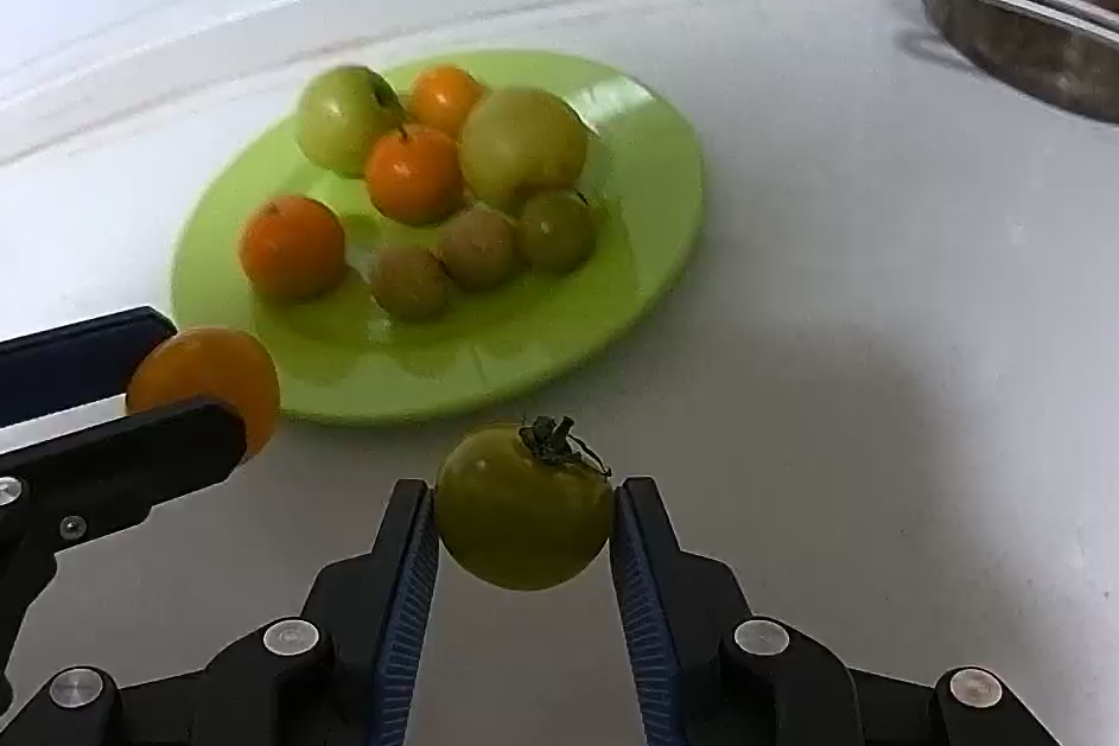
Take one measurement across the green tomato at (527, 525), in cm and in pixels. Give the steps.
Real size ≈ 2.8 cm
Edge pixels: (509, 424), (540, 590)
Apparent size = √((540 - 509)² + (590 - 424)²) = 169 px
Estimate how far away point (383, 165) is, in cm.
28.0
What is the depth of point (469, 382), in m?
0.22
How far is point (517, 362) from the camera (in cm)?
22.4
